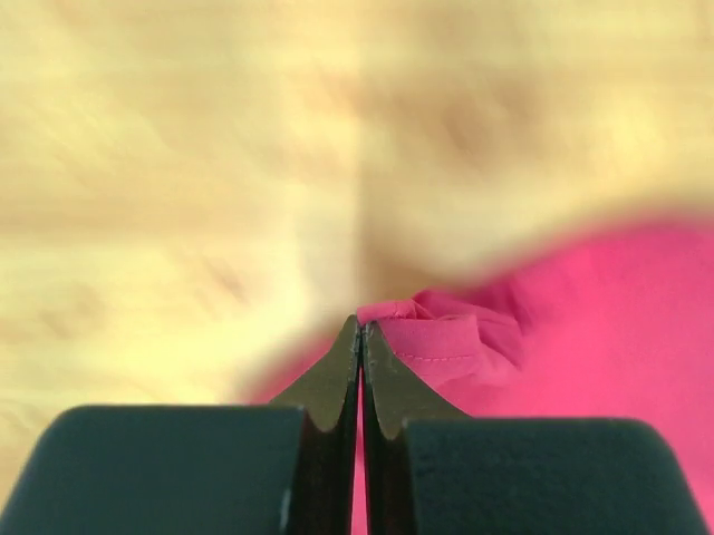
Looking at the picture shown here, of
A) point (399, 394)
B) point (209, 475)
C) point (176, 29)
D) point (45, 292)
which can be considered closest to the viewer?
point (209, 475)

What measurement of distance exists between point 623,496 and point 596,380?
0.915 ft

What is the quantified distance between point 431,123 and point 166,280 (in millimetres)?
180

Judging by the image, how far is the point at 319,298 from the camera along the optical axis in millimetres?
264

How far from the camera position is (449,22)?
0.753 ft

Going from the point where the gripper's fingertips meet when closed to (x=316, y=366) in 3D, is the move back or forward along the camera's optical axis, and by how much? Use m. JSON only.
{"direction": "back", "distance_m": 0.048}

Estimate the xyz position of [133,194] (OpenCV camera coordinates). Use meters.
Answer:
(-0.134, -0.044, 0.250)

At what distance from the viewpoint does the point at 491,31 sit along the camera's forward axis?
230mm

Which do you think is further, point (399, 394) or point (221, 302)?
point (221, 302)

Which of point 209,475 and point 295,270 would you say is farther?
point 295,270

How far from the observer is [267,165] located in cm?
24.6

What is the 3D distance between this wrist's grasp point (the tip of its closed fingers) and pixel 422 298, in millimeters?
116

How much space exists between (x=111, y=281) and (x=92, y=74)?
0.386 ft

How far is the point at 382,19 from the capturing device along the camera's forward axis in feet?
0.75

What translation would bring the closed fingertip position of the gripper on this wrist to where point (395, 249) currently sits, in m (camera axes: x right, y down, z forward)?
(0.019, -0.033, 0.108)

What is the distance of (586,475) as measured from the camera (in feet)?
0.10

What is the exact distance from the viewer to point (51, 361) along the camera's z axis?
0.899 feet

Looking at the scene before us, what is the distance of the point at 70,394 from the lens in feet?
0.92

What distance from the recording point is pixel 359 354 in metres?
0.11

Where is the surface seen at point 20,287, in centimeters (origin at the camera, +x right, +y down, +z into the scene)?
(-21.0, 1.0, 26.3)

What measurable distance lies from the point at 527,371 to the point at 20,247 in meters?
0.32

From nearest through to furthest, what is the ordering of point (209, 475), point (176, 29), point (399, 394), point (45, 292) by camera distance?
point (209, 475)
point (399, 394)
point (176, 29)
point (45, 292)

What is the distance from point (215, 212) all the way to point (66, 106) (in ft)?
0.33

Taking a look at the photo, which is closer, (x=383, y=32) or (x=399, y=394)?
(x=399, y=394)

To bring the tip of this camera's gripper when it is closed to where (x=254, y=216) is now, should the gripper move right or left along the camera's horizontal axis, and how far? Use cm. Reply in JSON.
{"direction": "left", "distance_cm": 6.3}

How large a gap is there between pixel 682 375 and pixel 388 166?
0.742 ft

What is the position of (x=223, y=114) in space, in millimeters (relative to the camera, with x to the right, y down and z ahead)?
(-78, -87, 240)
